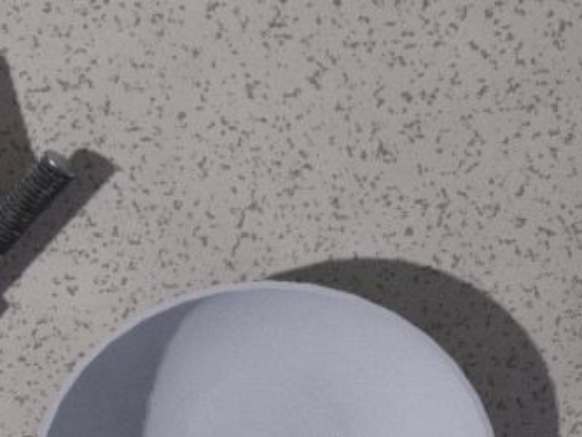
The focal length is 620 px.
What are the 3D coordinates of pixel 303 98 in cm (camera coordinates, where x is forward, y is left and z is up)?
(26.7, -0.5, 5.1)

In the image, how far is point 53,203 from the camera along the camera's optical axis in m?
0.274

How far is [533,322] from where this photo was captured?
0.963 feet

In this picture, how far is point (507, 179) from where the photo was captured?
0.278 m

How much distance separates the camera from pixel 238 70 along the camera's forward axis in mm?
264

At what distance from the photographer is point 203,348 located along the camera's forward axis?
0.283 m

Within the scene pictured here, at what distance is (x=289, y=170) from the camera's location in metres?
0.274

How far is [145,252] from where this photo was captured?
0.280 meters

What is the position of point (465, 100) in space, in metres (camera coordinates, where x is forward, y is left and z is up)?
(0.269, -0.075, 0.050)

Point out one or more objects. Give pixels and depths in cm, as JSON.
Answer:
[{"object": "bowl", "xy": [240, 411], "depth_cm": 29.5}]

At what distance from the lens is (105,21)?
0.257m
